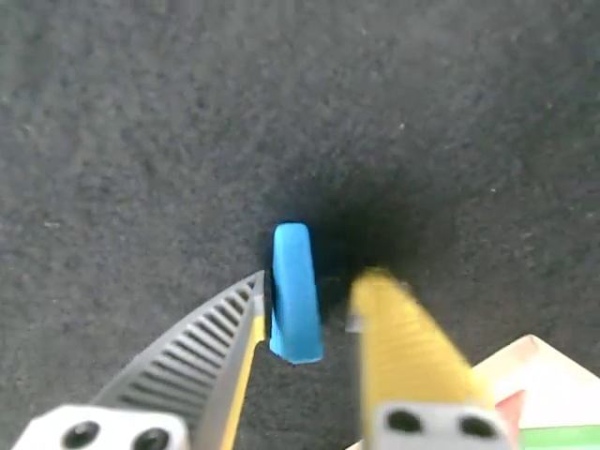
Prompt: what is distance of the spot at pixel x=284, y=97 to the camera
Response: 9.2 cm

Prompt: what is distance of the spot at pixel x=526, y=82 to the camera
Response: 8.8 cm

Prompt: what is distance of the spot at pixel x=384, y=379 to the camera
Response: 8.4 cm

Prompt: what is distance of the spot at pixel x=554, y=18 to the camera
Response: 8.0 cm

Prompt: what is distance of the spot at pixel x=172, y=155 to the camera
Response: 10.1 cm

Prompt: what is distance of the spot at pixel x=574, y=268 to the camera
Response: 11.4 cm

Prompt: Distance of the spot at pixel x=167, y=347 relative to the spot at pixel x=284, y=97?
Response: 6.0 cm

